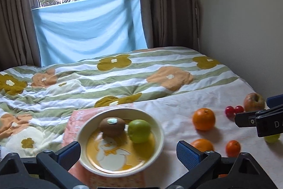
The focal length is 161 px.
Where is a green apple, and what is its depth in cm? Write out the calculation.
Position in the image: (140, 131)
Edges: (127, 131), (151, 131)
Size in the image = 151 - 127 = 24 px
Actual size ~ 5.0 cm
Distance from the camera = focal length * actual size / size in the image = 161 * 5.0 / 24 = 33.5 cm
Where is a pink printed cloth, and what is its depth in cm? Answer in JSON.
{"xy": [73, 126], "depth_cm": 41.8}
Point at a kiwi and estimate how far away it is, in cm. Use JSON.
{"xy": [112, 125], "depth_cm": 36.5}
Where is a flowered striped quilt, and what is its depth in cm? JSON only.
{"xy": [88, 85], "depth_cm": 99.1}
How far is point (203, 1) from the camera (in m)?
1.111
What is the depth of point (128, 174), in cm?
26.6
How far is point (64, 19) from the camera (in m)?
1.325
